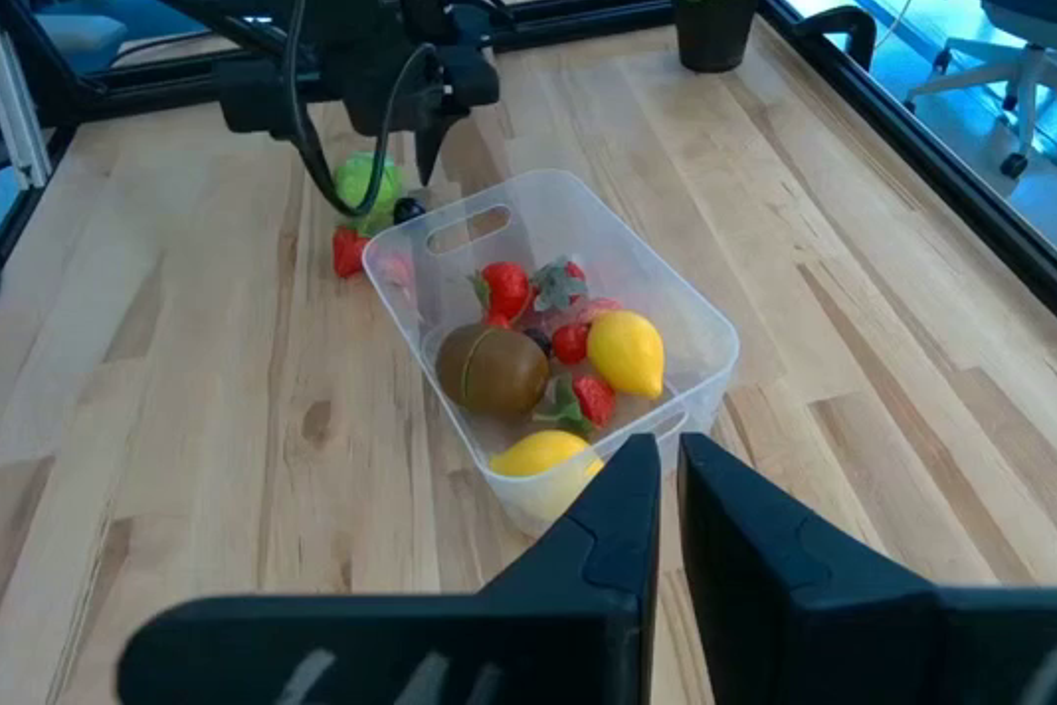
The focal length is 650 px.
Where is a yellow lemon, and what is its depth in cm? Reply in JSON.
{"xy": [624, 339], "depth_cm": 33.1}
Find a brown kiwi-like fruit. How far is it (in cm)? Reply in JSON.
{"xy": [491, 361], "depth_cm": 35.6}
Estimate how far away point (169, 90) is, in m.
0.65
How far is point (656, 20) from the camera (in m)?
0.72
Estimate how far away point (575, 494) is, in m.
0.28
